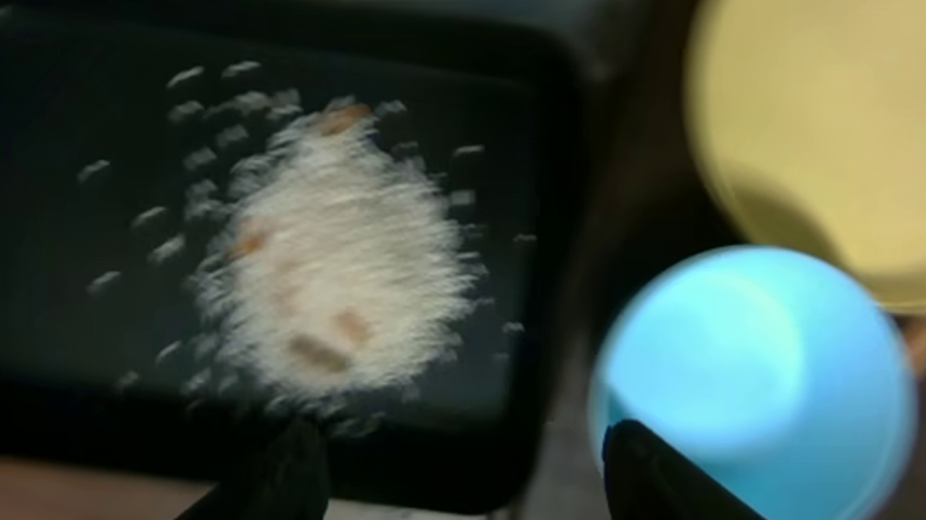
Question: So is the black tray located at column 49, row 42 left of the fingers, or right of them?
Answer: Left.

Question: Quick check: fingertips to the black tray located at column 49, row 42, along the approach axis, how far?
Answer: 18.4 centimeters forward.

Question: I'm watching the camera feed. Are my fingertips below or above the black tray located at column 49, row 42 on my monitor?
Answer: Below.

